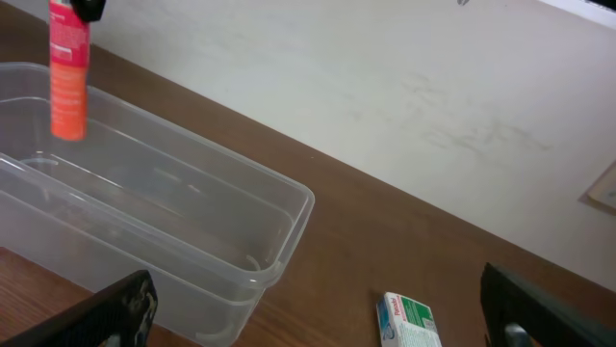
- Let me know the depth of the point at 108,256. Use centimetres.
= 21.3
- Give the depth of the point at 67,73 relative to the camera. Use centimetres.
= 27.4
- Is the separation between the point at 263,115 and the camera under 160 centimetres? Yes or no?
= yes
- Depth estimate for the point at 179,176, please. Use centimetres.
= 32.3
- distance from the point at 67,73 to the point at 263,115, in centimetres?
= 39.8
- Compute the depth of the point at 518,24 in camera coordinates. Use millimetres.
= 488
